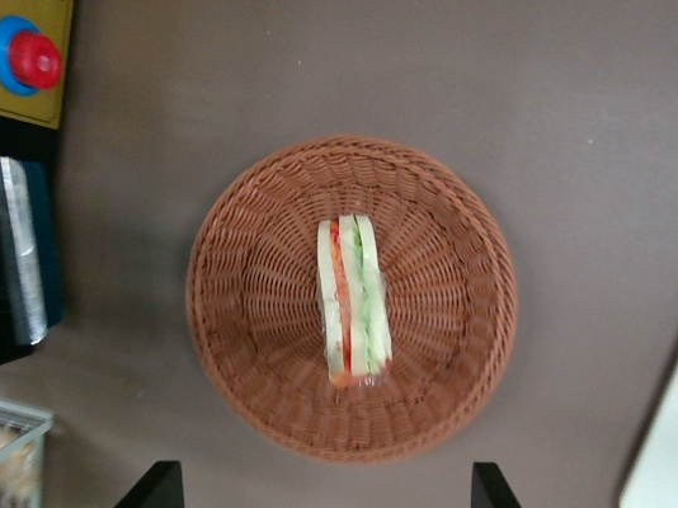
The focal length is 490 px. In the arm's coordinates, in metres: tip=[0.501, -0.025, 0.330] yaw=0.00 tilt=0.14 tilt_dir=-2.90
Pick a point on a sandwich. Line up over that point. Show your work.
Sandwich: at (352, 285)
Spot straight below the gripper: (397, 302)
Error right in the image ≈ -0.033 m
Error up in the image ≈ 0.025 m
Image right, in the arm's axes = (cos(yaw), sin(yaw)) = (cos(0.00), sin(0.00)) = (1.000, 0.000)
Image up, in the arm's axes = (-sin(yaw), cos(yaw)) = (0.000, 1.000)
Move = error right * image right + error up * image up = -0.033 * (1.000, 0.000) + 0.025 * (0.000, 1.000) = (-0.033, 0.025) m
New position = tip + move = (0.501, -0.025) + (-0.033, 0.025) = (0.468, 0.000) m
Distance to move = sqrt((-0.033)^2 + 0.025^2) = 0.041 m
Lined up before moving (within 0.02 m)? 0.041 >= 0.02, so no
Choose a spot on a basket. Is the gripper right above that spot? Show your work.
Basket: at (253, 305)
Spot straight below the gripper: (397, 302)
Error right in the image ≈ -0.144 m
Error up in the image ≈ -0.006 m
Image right, in the arm's axes = (cos(yaw), sin(yaw)) = (cos(0.00), sin(0.00)) = (1.000, 0.000)
Image up, in the arm's axes = (-sin(yaw), cos(yaw)) = (0.000, 1.000)
Move = error right * image right + error up * image up = -0.144 * (1.000, 0.000) + (-0.006) * (0.000, 1.000) = (-0.144, -0.006) m
New position = tip + move = (0.501, -0.025) + (-0.144, -0.006) = (0.357, -0.031) m
Distance to move = sqrt((-0.144)^2 + (-0.006)^2) = 0.144 m
Lined up (within 0.02 m)? 0.144 >= 0.02, so no
